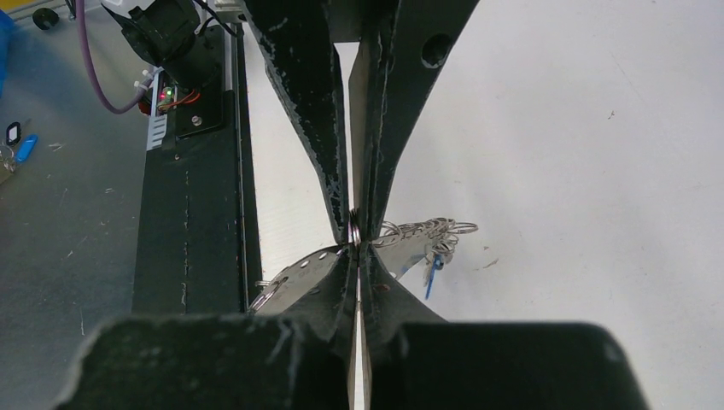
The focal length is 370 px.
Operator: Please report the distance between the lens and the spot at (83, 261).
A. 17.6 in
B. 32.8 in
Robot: A. 17.6 in
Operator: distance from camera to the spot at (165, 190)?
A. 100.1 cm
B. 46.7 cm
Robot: B. 46.7 cm
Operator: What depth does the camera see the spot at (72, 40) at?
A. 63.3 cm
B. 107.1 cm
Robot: A. 63.3 cm
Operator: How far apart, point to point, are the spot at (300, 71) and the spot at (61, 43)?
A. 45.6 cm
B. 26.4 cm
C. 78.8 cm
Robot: C. 78.8 cm
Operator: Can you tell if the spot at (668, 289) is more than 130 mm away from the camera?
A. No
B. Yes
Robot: B. Yes
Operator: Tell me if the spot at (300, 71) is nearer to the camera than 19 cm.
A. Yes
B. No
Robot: A. Yes
